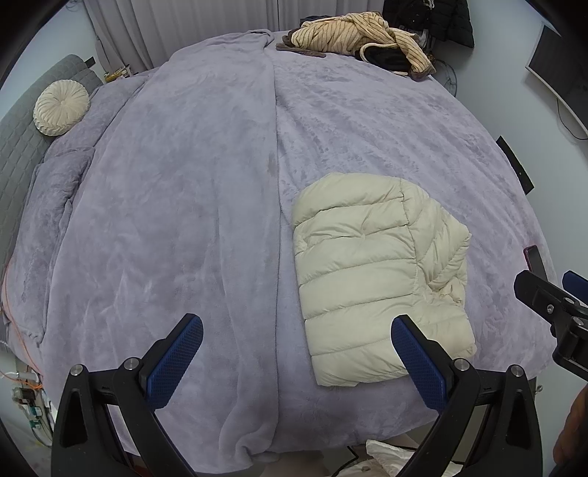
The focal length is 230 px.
Input: what is distance between point 342,420 and point 327,247
Options: 25.0 centimetres | 44.6 centimetres
Output: 25.0 centimetres
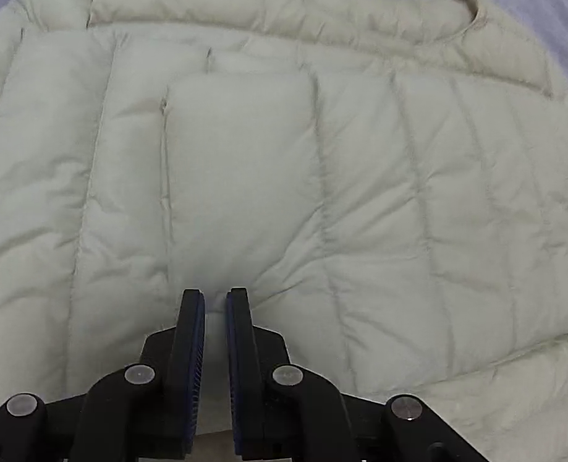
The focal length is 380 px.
Input: what is distance between point 324,333 and point 477,241
Options: 7.8 centimetres | 3.8 centimetres | 16.1 centimetres | 1.9 centimetres
Output: 7.8 centimetres
